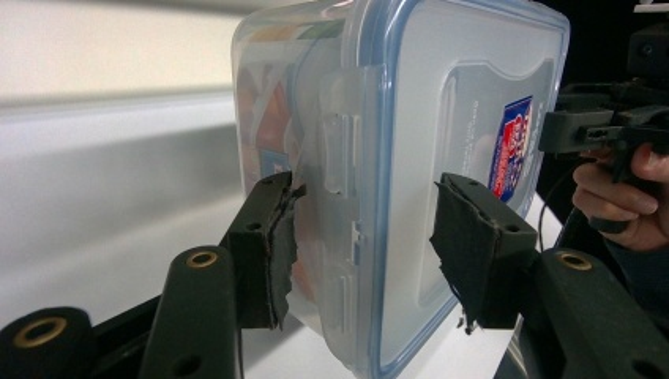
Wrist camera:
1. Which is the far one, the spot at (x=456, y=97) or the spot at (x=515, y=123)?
spot at (x=515, y=123)
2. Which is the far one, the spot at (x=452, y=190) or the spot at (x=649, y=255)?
spot at (x=649, y=255)
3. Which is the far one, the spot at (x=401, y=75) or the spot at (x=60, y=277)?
spot at (x=60, y=277)
